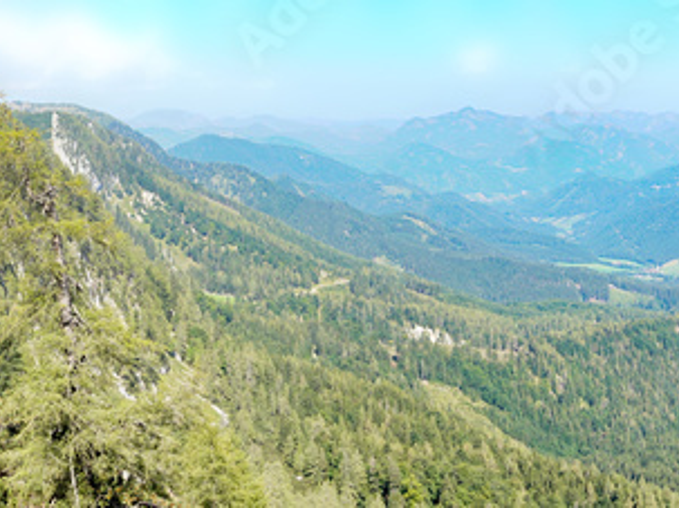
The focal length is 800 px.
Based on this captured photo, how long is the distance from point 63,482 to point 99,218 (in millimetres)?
10842

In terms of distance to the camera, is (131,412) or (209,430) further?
(209,430)

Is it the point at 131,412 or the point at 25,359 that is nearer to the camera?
the point at 131,412

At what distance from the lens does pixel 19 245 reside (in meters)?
24.5

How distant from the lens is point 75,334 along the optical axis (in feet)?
71.1

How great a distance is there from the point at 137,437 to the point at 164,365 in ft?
32.6

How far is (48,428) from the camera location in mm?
19811

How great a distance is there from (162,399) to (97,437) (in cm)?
213

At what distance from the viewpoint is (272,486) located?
65.2m

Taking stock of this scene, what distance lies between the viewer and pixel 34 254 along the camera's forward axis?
23693mm

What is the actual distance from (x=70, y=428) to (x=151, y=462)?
2.31 m

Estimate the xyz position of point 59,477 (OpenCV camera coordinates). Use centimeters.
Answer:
(-758, 594, 2001)

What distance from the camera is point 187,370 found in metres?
23.5

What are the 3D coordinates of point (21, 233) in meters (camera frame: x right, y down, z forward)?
(-10.25, -0.63, 23.67)

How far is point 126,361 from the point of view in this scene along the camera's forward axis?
21.6 metres

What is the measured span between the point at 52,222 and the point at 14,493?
333 inches

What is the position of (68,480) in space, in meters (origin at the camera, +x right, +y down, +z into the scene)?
(-7.50, 6.13, 20.48)

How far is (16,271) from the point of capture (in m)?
30.4

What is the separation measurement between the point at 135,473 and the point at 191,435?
91.8 inches

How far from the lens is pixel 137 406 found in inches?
799

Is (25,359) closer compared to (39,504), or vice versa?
(39,504)
